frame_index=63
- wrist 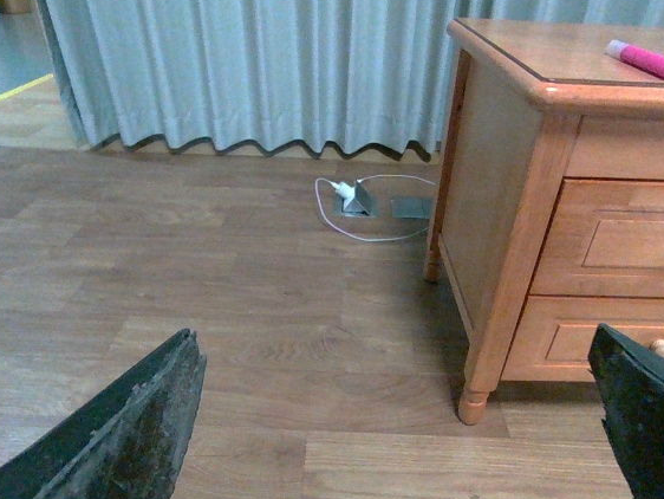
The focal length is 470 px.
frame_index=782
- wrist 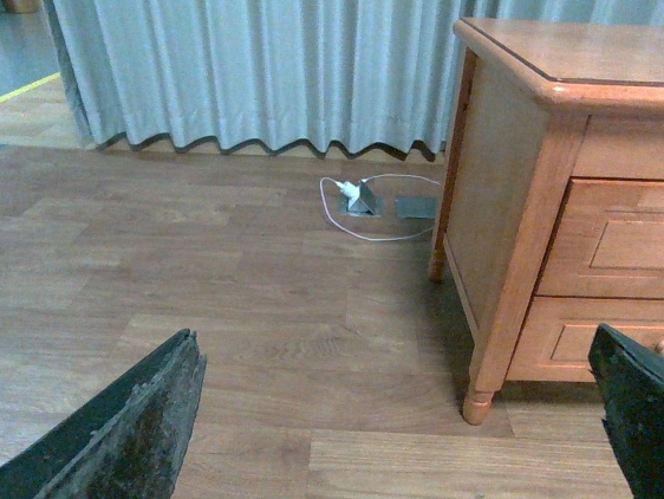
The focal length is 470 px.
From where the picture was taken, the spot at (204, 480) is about 64 centimetres away.
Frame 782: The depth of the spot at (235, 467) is 65 centimetres.
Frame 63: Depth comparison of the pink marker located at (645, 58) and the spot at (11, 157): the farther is the spot at (11, 157).
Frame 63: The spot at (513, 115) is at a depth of 50 centimetres.
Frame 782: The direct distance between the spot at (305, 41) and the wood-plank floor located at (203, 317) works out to 88 centimetres.
